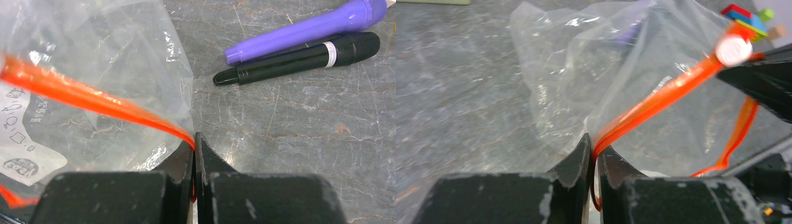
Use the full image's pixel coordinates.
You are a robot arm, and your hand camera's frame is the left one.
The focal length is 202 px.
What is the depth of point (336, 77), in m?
0.31
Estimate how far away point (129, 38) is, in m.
0.34
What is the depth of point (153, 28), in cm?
33.8
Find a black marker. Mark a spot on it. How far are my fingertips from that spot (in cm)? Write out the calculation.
Where the fingertips would meet: pixel (195, 135), depth ≈ 15.0 cm
Black marker: pixel (299, 58), depth ≈ 28.8 cm
Ahead = object depth - fingertip depth = 28.8 - 15.0 = 13.8 cm
Right of the fingertips ≈ 14.8 cm
Down from the fingertips ≈ -9.5 cm
Straight-line distance = √(ahead² + right² + down²) = √(13.8² + 14.8² + (-9.5)²) = 22.4 cm
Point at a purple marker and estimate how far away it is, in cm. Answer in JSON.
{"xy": [308, 29], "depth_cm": 29.3}
